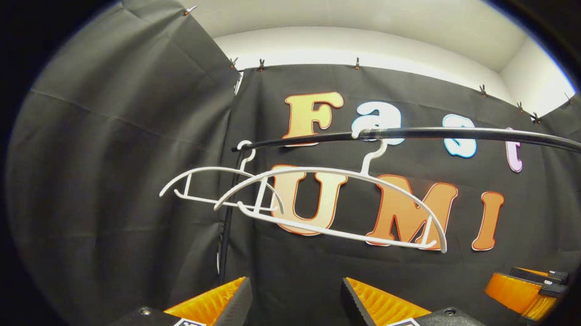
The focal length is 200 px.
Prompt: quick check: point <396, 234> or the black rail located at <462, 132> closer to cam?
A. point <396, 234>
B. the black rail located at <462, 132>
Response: B

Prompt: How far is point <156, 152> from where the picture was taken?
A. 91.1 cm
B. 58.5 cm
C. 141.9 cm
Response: B

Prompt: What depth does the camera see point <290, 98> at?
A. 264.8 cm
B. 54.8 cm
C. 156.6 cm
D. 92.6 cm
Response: D

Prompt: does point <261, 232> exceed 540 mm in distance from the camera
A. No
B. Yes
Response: B

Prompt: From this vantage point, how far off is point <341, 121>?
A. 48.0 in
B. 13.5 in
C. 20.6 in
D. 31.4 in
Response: D

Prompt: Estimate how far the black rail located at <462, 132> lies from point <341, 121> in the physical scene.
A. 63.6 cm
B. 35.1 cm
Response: A

